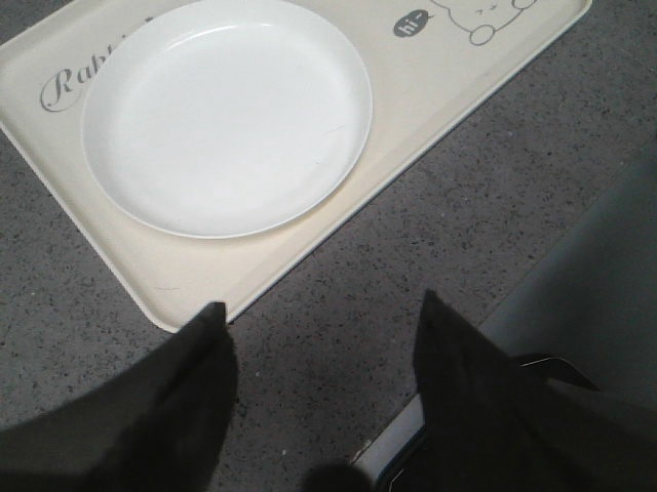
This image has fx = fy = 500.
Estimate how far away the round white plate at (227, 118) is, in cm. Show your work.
True size ≈ 18.4 cm
Edges: (82, 118), (371, 118)
Apparent size = 371 - 82 = 289 px
Depth = focal length * true size / apparent size = 500 * 18.4 / 289 = 31.8 cm
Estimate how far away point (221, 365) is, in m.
0.10
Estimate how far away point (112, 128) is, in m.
0.33
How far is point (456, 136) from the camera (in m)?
0.33
